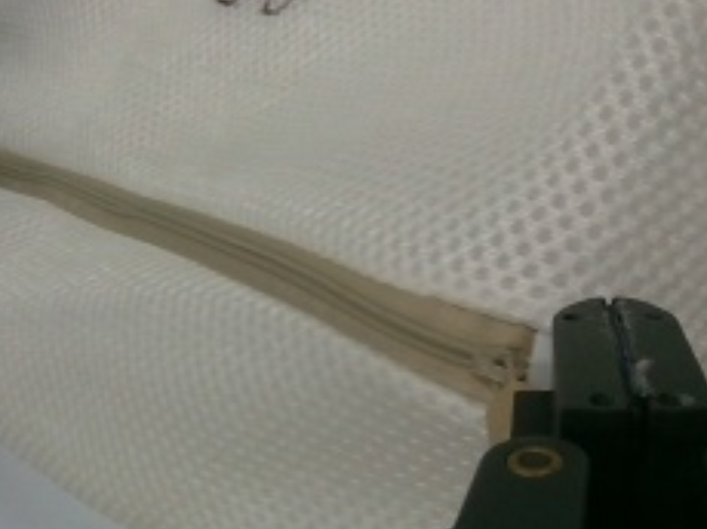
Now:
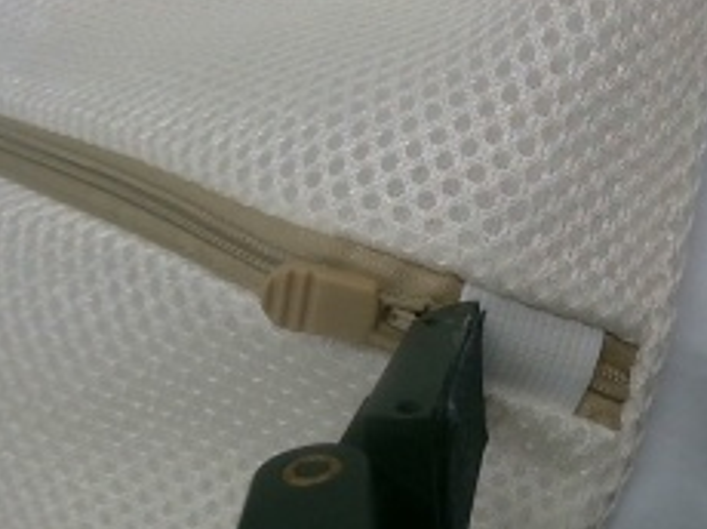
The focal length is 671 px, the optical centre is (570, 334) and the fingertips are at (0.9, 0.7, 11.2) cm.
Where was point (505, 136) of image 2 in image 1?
[569, 202]
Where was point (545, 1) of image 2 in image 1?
[601, 82]
